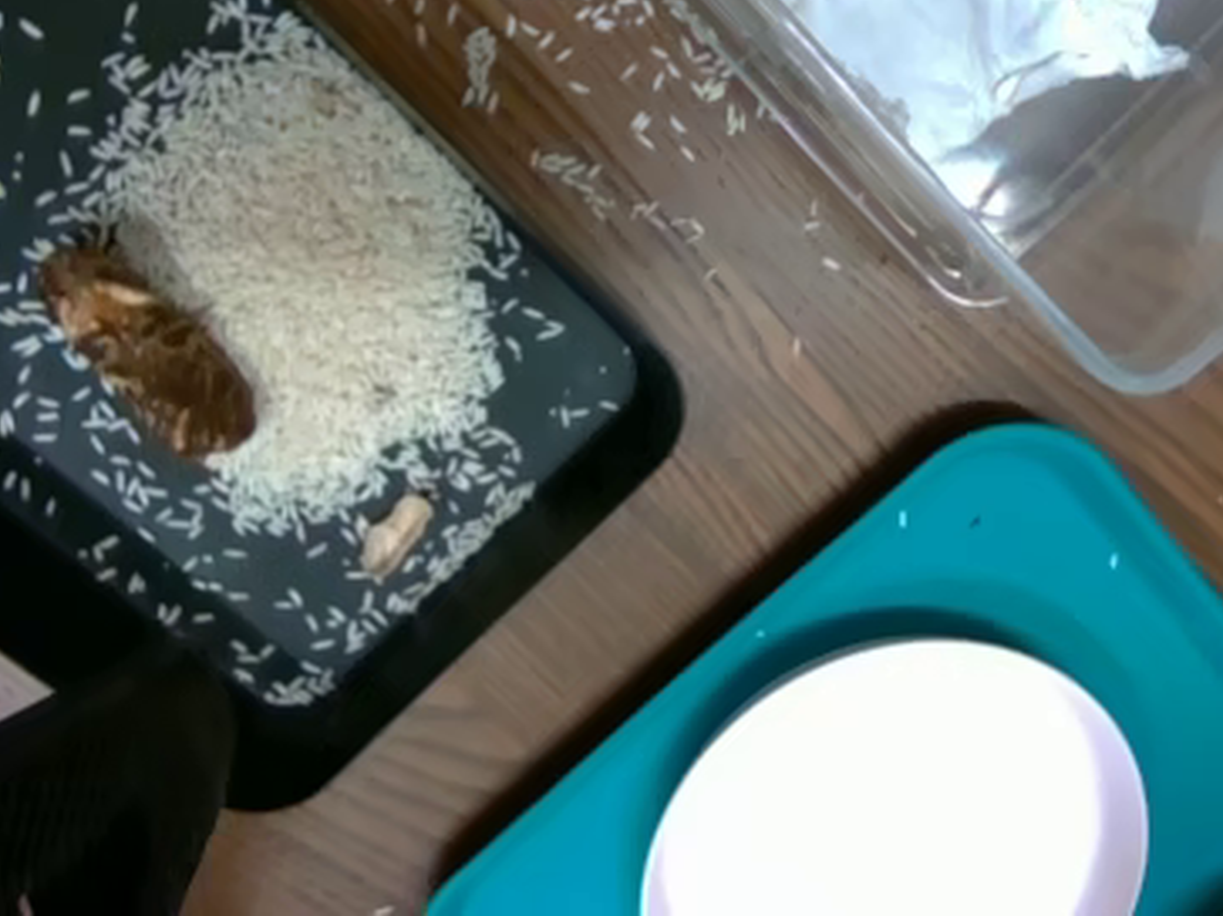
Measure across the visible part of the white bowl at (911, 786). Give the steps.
Actual size ≈ 16.5 cm
Opposite edges: (688, 777), (1137, 777)
Apparent size = 1137 − 688 = 449 px
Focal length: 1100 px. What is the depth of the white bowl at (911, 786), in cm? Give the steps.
Depth = focal length × actual size ÷ apparent size = 1100 × 16.5 ÷ 449 = 40.4 cm
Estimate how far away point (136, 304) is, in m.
0.304
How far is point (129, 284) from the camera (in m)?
0.306
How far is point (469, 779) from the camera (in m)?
0.368
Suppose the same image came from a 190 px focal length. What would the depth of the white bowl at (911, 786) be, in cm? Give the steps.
Depth = focal length × actual size ÷ apparent size = 190 × 16.5 ÷ 449 = 7.0 cm
